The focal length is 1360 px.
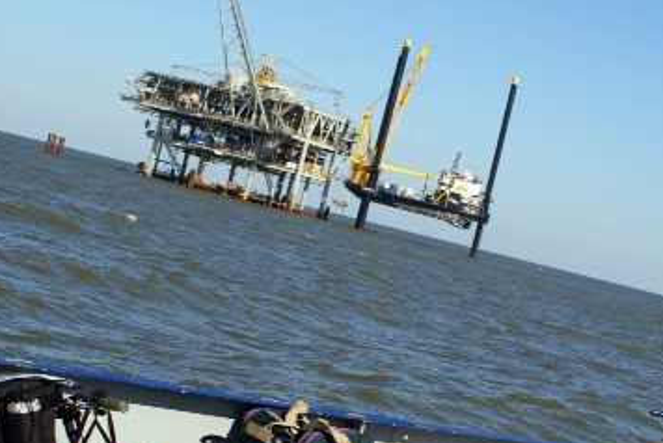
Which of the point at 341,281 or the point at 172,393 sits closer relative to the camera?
the point at 172,393

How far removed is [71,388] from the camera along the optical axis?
3.54 meters

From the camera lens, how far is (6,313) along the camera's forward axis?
22215mm

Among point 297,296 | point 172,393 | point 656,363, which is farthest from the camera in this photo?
point 656,363

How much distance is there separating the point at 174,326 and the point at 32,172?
55.0 meters

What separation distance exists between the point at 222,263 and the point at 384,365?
16.2 metres

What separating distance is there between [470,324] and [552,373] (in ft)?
30.4

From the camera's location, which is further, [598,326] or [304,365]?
[598,326]

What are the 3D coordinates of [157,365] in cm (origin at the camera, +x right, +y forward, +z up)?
(-255, 2005, -212)

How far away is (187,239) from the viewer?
49.1m

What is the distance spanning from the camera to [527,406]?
25188mm

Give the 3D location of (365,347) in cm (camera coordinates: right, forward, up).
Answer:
(72, 2856, -264)

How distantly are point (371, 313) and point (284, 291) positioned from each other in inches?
98.0

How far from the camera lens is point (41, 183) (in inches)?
2607

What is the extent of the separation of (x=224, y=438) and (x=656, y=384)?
113 feet

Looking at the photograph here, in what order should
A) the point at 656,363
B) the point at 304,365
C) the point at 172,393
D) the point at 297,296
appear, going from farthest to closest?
the point at 656,363 → the point at 297,296 → the point at 304,365 → the point at 172,393

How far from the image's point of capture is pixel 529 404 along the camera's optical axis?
83.6 ft

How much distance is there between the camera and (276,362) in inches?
899

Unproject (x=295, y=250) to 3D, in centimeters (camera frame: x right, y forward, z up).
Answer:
(-155, 5898, -126)

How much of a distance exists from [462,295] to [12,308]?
38.0 meters

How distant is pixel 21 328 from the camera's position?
2098 centimetres

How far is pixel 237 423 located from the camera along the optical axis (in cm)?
399

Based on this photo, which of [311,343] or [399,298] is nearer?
[311,343]
